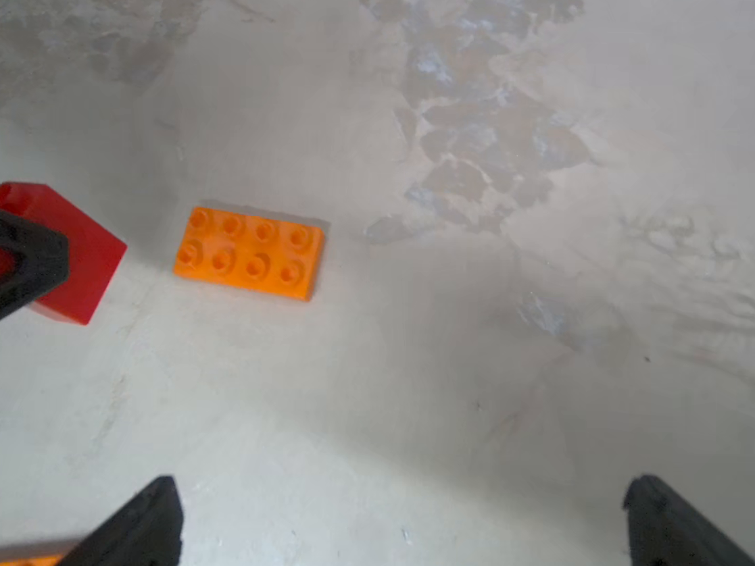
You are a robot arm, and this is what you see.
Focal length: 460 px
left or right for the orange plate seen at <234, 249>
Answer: My answer: left.
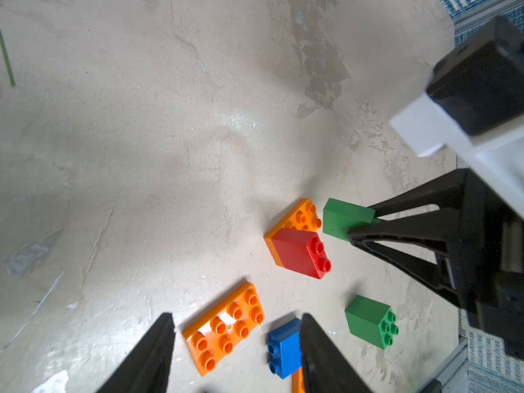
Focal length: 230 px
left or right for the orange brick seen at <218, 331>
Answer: My answer: left.
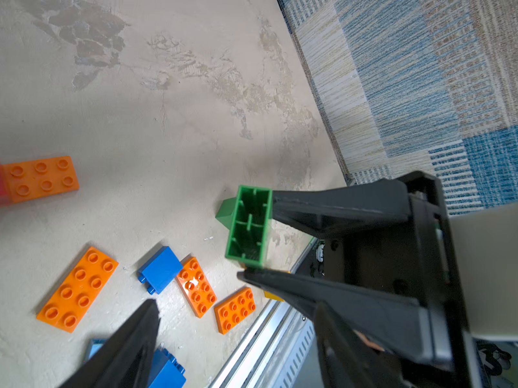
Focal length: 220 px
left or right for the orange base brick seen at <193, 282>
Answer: My answer: left.
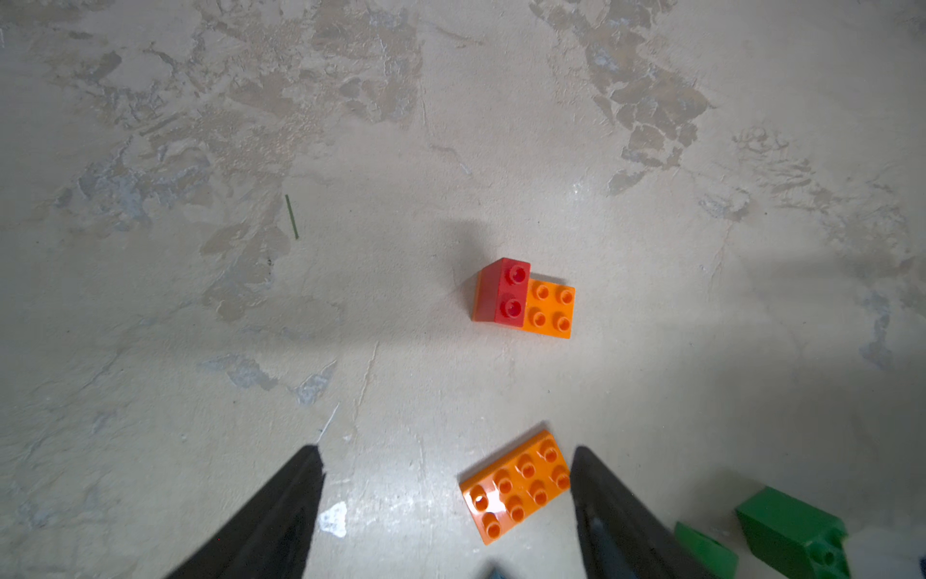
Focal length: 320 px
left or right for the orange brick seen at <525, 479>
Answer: My answer: right.
